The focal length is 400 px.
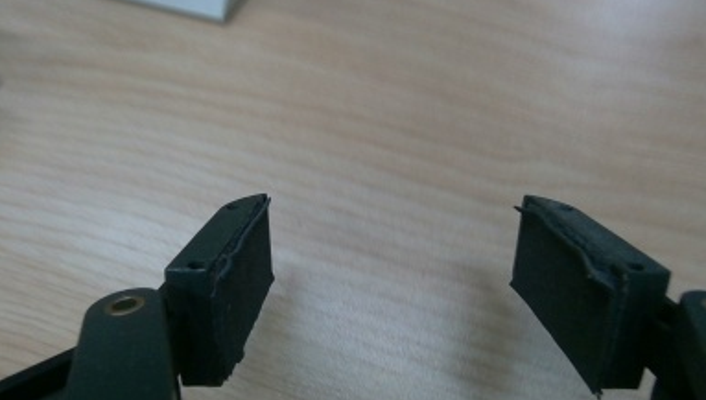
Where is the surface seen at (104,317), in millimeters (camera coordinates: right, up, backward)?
(-38, -18, -62)

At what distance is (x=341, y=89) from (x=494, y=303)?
0.093m

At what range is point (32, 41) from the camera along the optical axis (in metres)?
0.165

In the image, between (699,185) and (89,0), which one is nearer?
(699,185)

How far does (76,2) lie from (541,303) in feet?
0.713

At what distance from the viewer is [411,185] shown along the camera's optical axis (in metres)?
0.134

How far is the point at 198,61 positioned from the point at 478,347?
0.475 ft

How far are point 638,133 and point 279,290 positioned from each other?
0.139m

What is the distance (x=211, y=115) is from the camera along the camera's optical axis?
0.480ft

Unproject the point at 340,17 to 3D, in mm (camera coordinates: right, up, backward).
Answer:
(-6, 80, -174)

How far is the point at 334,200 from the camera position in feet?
0.429

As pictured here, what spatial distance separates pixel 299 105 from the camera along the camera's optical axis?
0.490ft

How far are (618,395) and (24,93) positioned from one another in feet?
0.691

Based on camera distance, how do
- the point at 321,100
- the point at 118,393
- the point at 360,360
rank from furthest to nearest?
the point at 321,100, the point at 360,360, the point at 118,393

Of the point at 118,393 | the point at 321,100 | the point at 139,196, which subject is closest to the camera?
the point at 118,393

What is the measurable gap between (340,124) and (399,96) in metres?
0.026

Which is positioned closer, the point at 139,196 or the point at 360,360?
the point at 360,360

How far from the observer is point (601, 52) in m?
0.165

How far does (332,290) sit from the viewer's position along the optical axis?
0.117m

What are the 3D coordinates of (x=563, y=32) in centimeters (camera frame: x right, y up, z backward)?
(9.1, 7.3, -17.0)

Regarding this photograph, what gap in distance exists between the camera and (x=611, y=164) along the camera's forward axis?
0.138 m

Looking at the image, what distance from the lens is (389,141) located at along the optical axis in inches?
5.60

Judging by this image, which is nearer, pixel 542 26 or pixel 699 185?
pixel 699 185
